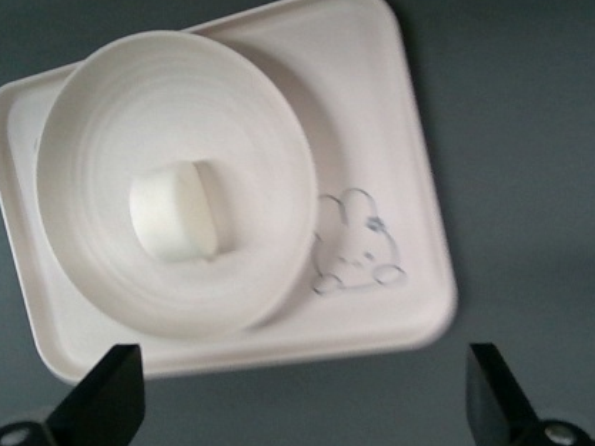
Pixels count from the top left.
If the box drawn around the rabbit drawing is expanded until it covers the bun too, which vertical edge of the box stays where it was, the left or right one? right
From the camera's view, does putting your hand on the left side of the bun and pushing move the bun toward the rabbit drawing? yes
